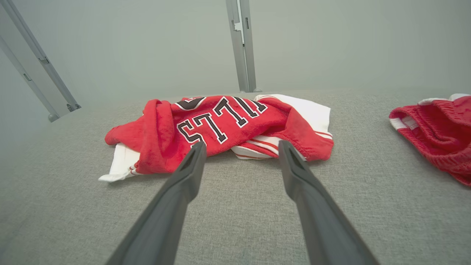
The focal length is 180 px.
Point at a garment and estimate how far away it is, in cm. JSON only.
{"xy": [244, 124], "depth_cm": 23.2}
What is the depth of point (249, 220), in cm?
18.1
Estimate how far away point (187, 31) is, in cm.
69.2
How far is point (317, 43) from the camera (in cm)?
63.4
